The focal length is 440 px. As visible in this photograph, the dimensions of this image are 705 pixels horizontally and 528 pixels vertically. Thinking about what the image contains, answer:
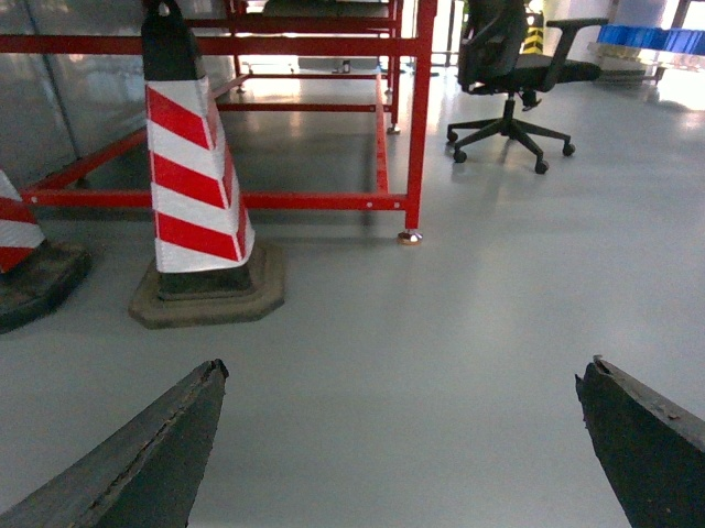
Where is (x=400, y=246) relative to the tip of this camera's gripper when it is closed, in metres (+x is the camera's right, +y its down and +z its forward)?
(0.117, -0.108, 1.271)

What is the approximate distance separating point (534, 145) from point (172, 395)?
2145mm

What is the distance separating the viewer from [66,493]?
6.5 cm

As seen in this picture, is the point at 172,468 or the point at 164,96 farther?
the point at 164,96

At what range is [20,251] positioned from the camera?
1.077 metres

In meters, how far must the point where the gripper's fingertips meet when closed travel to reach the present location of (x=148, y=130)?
0.988

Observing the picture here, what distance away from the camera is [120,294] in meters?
1.151

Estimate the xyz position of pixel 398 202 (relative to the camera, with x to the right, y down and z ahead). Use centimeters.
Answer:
(11.5, -21.4, 132.1)

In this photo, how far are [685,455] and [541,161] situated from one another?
208.7 centimetres

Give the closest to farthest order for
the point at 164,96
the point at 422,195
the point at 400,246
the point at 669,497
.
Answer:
the point at 669,497 < the point at 164,96 < the point at 400,246 < the point at 422,195

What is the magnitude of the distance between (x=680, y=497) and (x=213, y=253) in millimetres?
1047

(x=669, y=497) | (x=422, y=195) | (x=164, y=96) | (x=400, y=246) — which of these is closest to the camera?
(x=669, y=497)

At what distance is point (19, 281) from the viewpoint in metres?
1.063

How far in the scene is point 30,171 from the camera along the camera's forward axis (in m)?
1.563

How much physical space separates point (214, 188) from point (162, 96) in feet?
0.680

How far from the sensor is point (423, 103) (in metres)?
1.161

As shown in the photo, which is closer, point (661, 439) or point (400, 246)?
point (661, 439)

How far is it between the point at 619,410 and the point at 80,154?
2.161 m

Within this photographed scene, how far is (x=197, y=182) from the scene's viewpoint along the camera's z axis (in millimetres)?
968

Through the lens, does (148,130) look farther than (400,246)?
No

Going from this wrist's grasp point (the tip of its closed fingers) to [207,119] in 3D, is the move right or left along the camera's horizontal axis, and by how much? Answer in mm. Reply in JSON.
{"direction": "left", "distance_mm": 330}

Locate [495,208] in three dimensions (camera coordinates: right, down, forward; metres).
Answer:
(0.501, -0.245, 1.636)

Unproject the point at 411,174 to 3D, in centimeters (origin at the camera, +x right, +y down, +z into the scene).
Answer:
(14.9, -28.9, 127.5)

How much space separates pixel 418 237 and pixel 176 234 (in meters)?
0.709

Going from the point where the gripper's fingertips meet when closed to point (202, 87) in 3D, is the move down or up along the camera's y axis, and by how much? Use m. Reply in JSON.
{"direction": "up", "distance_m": 0.413}

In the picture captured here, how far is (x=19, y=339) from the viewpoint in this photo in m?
0.996

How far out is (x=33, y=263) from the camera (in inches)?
44.14
